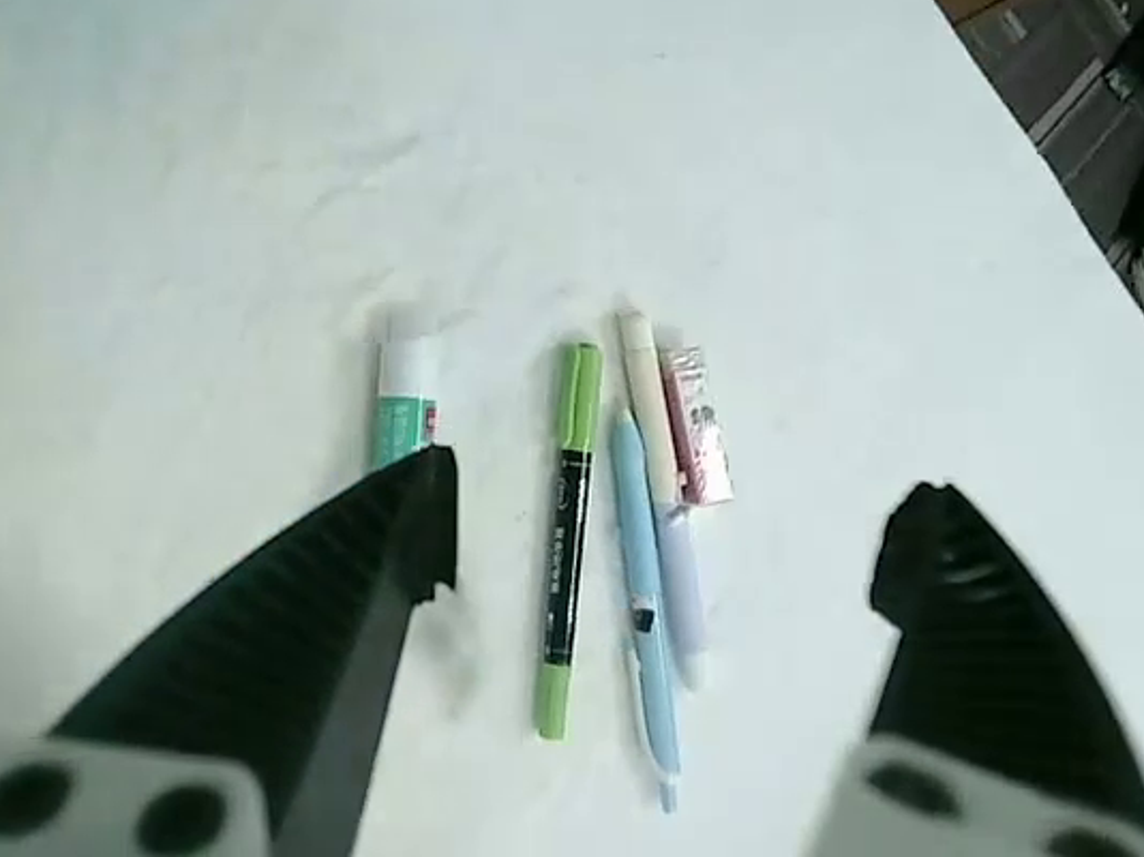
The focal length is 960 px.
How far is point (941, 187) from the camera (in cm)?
44.0
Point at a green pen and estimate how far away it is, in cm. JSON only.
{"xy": [564, 534], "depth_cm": 33.5}
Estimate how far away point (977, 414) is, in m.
0.43
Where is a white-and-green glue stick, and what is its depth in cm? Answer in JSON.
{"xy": [403, 401], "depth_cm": 32.2}
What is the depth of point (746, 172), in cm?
40.0
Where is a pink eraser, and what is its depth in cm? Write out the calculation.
Position in the image: (690, 425)
Endpoints: (681, 345), (710, 503)
Span in pixels = √((710 − 681)² + (503 − 345)²) = 161 px
Real span ≈ 5.9 cm
Depth = focal length × real span / span in pixels = 960 × 5.9 / 161 = 35.2 cm
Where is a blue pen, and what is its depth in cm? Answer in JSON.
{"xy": [645, 622], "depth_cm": 34.7}
